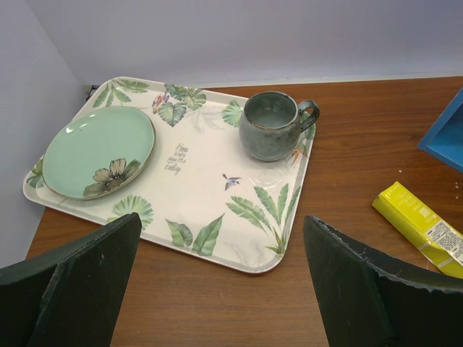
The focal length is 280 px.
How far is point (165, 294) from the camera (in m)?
0.375
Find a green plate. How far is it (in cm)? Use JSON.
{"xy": [102, 150], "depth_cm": 49.5}
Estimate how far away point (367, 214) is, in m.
0.416
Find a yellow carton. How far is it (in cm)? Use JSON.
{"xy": [439, 242], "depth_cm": 35.6}
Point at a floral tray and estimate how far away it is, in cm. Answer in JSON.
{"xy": [218, 205], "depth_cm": 43.4}
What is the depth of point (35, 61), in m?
0.504
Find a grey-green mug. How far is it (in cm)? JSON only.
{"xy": [261, 129], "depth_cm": 39.9}
